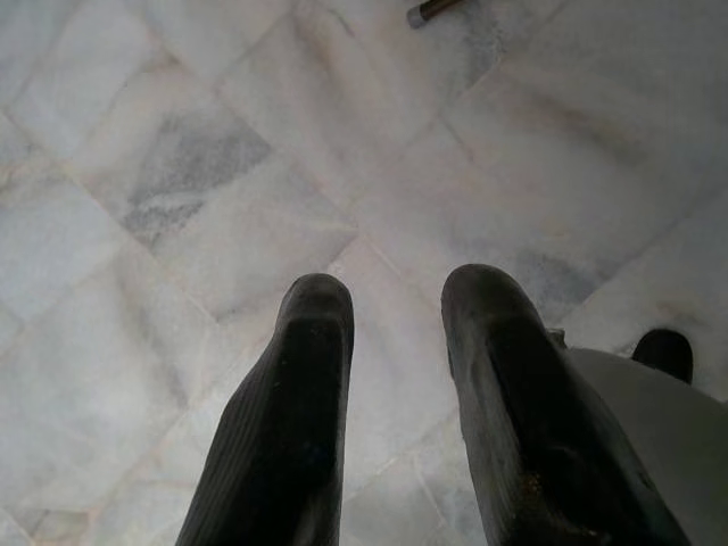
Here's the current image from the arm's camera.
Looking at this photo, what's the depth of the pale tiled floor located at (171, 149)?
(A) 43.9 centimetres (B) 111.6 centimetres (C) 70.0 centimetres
C
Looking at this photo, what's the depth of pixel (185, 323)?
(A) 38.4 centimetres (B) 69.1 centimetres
B
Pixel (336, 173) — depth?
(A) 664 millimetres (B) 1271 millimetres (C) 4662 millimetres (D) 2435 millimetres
A
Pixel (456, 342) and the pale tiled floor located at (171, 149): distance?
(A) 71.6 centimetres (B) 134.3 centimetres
A
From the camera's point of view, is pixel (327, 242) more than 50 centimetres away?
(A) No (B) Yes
B
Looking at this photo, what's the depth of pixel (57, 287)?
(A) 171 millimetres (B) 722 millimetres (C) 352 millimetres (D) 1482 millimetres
B
